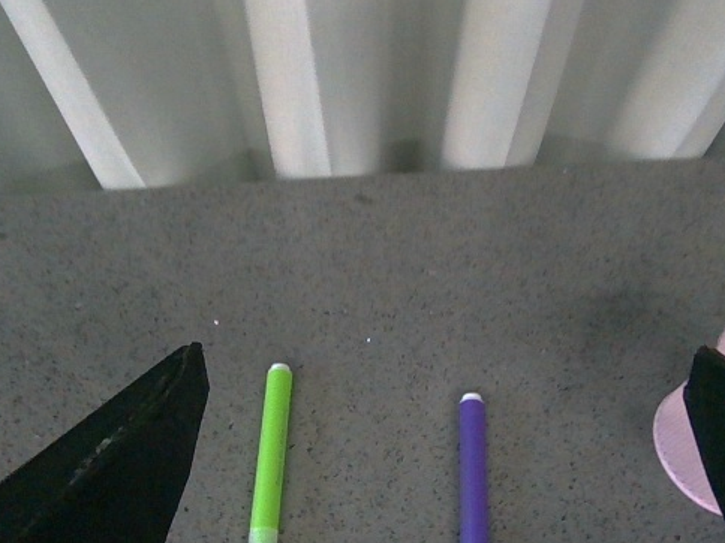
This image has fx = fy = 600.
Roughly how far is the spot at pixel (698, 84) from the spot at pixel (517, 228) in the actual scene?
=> 175 mm
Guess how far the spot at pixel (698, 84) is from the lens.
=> 437 mm
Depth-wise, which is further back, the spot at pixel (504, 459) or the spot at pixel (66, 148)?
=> The spot at pixel (66, 148)
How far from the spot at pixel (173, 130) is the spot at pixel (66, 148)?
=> 105 mm
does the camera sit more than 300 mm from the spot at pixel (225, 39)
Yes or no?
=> Yes
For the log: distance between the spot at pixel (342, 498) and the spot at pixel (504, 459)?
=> 98 mm
